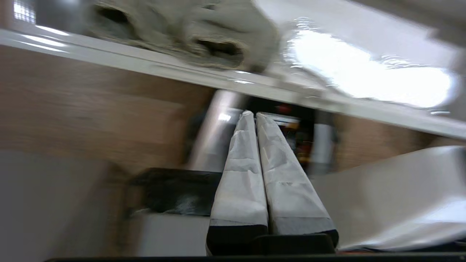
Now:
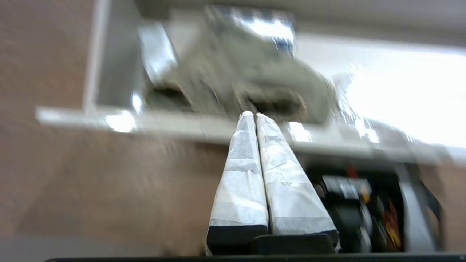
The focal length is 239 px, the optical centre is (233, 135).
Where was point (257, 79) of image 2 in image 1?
[210, 20]
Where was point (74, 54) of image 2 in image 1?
out of view
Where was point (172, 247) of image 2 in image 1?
[115, 161]
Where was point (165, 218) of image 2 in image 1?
[108, 135]
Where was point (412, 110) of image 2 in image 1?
[337, 67]
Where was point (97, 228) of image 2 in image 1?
[33, 141]
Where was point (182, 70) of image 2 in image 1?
out of view
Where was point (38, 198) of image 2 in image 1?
out of view
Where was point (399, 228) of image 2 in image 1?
[307, 156]
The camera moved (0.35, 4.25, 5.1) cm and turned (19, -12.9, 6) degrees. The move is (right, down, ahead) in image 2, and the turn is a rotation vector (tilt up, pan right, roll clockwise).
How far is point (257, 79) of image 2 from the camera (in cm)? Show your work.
In image 1: (210, 20)
Lens distortion: small
With the camera's turn undone = (210, 20) rotated by (-19, 12.9, -6) degrees = (257, 107)
Parallax in y = 107 - 79 = 28 px
Pixels from centre = 107 - 135 = -28 px
Depth = (focal length * move down - pixels from centre * move ahead) / parallax = (239 * 4.25 - (-28) * 5.1) / 28 = (1015.75 - (-142.8)) / 28 = 1158.55 / 28 = 41.4 cm
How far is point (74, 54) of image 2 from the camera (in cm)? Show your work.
In image 1: out of view, so can't triangulate
Depth by eye ~ 96.1 cm
